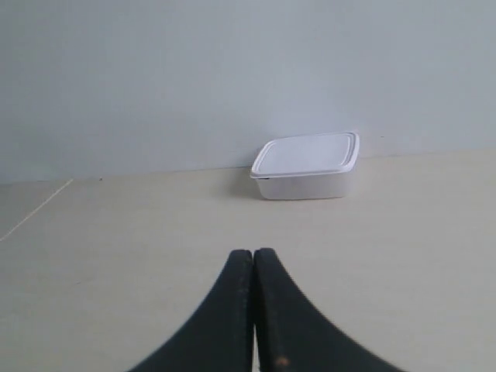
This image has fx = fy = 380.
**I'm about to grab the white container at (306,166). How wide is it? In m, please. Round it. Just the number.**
0.18

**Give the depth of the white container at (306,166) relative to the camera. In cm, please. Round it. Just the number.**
65

